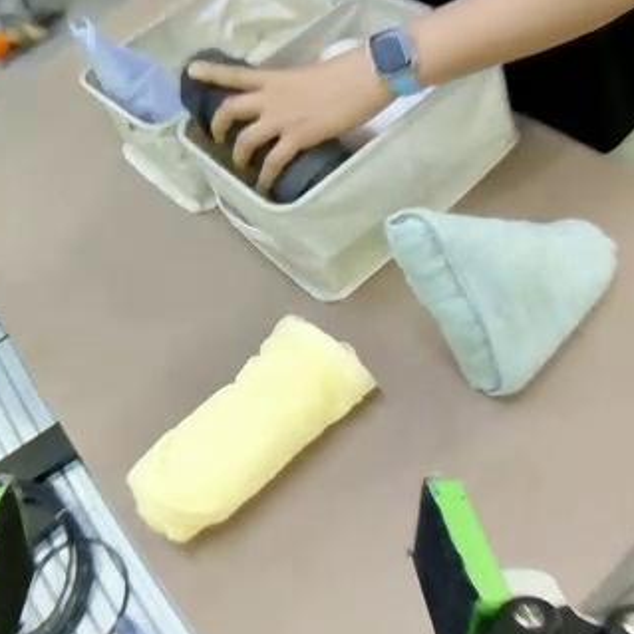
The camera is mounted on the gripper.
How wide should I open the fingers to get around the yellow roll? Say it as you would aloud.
Nine centimetres
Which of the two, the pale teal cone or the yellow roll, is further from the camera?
The yellow roll
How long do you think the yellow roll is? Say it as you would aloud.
Twenty-two centimetres
